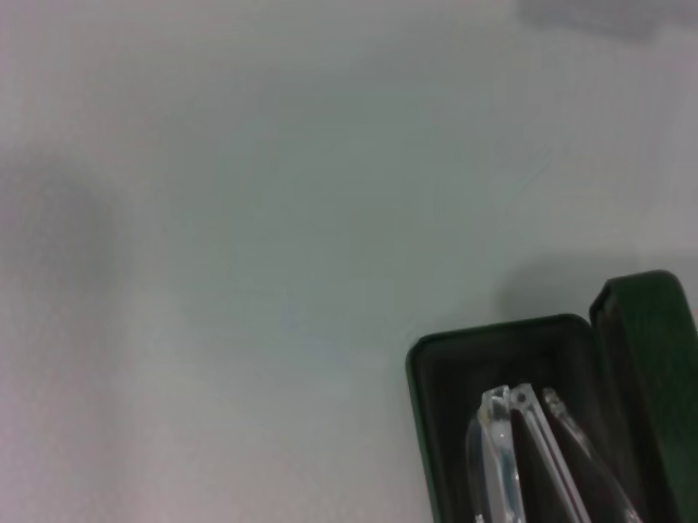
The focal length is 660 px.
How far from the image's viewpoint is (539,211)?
0.256m

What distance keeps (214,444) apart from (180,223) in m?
0.082

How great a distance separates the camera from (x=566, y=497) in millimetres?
211

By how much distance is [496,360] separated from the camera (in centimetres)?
22.8

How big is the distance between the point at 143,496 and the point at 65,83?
161 mm

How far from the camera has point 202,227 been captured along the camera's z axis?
0.250 meters

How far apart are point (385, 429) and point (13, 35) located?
0.701ft

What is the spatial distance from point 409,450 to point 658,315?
0.100 meters

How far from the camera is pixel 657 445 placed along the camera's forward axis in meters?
0.159

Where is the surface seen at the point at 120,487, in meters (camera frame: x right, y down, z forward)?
(-0.079, 0.075, 0.224)

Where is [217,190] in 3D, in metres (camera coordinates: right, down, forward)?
(-0.053, -0.029, 0.254)

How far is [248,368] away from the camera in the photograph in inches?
9.28

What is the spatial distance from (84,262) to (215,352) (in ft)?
0.196

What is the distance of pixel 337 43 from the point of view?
0.273m

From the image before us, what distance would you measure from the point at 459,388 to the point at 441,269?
0.153 ft

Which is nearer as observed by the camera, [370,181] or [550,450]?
[550,450]

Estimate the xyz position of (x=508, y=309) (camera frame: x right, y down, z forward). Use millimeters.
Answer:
(56, 17, 244)

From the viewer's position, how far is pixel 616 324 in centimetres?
17.3

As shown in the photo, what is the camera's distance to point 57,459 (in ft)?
0.741

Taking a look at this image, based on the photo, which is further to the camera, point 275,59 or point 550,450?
point 275,59

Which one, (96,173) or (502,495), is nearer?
(502,495)
